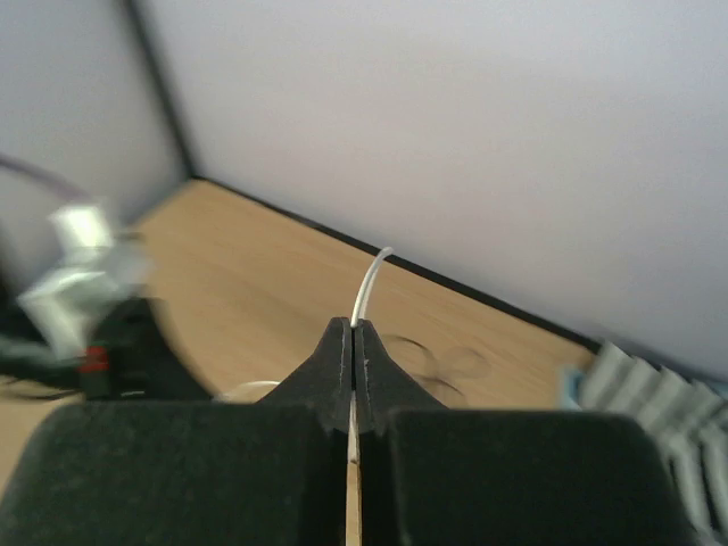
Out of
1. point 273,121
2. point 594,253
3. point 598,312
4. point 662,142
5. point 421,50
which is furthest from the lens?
point 273,121

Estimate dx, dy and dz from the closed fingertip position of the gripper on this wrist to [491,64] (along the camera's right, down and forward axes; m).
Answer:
(0.157, -0.274, 0.388)

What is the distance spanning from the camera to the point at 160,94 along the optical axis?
0.917m

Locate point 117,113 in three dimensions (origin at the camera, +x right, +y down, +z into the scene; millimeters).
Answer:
(-483, -316, 858)

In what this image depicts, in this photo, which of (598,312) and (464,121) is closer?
(464,121)

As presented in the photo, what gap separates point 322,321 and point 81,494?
0.745 meters

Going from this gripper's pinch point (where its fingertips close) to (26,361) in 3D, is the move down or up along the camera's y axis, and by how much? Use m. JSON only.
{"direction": "down", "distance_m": 0.042}

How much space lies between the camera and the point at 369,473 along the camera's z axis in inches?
1.99

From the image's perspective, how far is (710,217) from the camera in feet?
1.711

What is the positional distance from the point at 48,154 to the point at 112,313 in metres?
0.657

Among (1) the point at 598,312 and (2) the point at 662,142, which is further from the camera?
(1) the point at 598,312

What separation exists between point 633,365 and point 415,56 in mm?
500

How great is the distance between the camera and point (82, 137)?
2.691 ft

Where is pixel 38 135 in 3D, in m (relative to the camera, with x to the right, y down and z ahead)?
(-0.563, -0.240, 0.757)

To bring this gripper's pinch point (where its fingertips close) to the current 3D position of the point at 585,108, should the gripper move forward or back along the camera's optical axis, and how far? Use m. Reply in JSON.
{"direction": "forward", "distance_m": 0.365}

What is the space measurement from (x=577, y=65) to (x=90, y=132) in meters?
0.825

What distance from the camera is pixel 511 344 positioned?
2.391 feet

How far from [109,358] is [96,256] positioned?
2.98 inches

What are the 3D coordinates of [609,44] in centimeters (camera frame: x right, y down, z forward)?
(25.2, -24.0, 46.0)

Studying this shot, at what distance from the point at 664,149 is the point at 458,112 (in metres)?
0.249

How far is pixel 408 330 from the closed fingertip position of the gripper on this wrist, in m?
0.613

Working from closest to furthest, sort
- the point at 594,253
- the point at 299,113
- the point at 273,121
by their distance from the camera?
the point at 594,253, the point at 299,113, the point at 273,121

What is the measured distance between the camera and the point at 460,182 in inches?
26.96

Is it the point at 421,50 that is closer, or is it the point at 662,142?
the point at 662,142

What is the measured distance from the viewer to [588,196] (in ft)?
1.924

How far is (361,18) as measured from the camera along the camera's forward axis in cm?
58.8

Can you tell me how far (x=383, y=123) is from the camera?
68.6cm
